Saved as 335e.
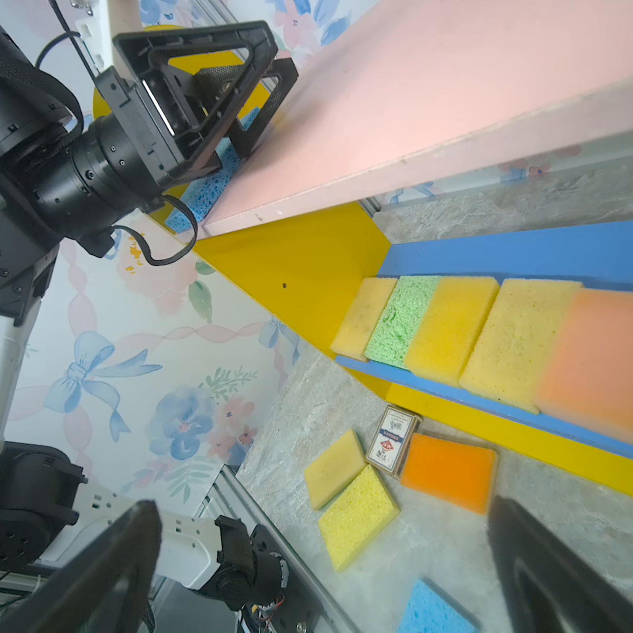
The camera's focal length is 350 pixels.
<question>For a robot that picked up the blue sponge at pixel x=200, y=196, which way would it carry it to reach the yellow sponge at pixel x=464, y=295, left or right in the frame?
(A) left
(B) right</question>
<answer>(B) right</answer>
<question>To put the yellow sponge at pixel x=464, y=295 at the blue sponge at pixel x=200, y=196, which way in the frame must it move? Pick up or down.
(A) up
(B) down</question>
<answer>(A) up</answer>
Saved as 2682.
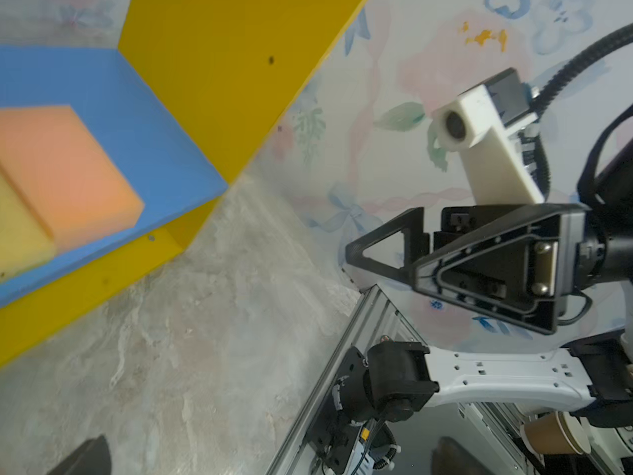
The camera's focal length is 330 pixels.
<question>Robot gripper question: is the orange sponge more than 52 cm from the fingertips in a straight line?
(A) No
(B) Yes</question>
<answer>(A) No</answer>
